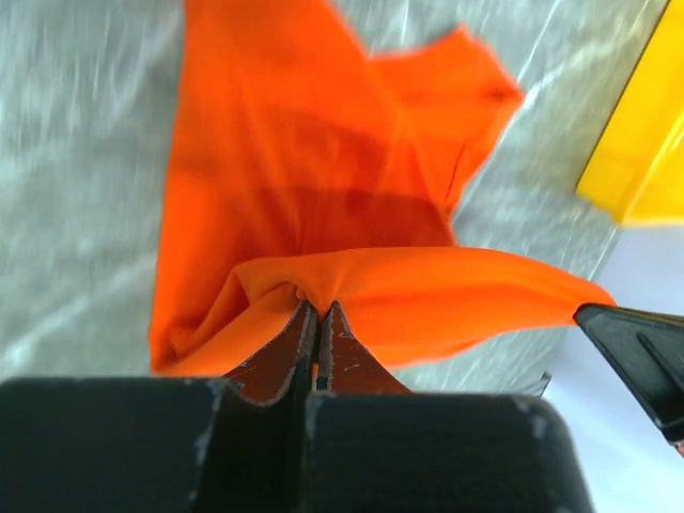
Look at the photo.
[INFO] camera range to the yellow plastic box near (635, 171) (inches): 15.6
